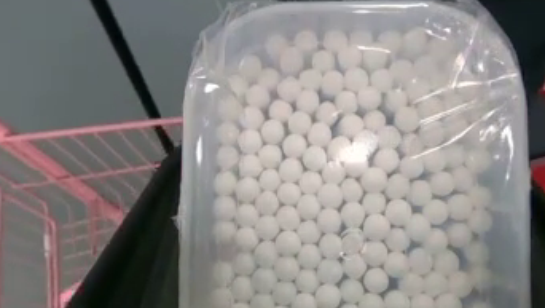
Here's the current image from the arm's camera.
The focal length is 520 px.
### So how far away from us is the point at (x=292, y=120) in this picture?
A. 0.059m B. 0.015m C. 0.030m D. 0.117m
D

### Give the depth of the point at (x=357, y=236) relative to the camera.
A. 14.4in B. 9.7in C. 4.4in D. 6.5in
C

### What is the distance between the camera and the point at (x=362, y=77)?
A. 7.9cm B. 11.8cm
B

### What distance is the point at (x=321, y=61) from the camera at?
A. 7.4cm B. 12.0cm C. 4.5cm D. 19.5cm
B

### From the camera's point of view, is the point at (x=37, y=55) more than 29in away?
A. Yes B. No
A

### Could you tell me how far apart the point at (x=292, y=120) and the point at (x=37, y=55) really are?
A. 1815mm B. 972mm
A

